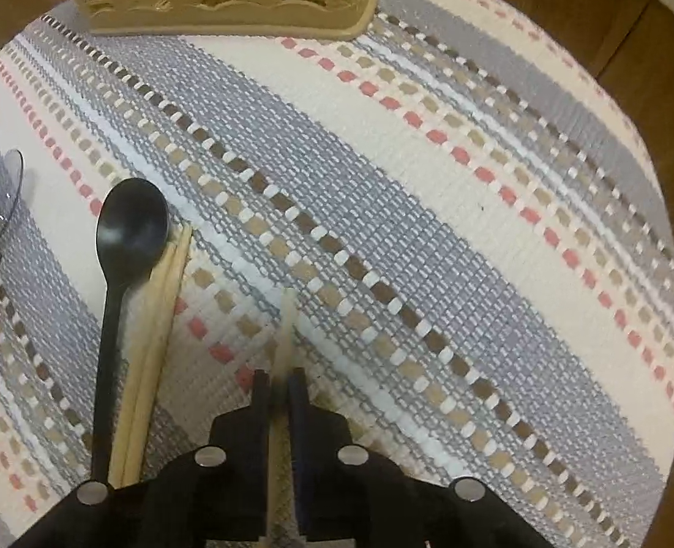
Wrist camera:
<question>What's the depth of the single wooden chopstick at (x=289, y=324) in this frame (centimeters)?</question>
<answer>13.3 centimeters.</answer>
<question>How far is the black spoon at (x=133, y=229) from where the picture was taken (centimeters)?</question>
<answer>12.3 centimeters.</answer>
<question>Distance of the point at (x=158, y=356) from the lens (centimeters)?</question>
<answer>12.5 centimeters.</answer>
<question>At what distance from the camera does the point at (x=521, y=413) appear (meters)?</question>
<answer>0.127 meters.</answer>
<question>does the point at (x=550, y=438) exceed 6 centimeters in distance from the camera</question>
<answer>Yep.</answer>
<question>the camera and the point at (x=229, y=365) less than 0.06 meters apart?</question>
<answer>Nope.</answer>
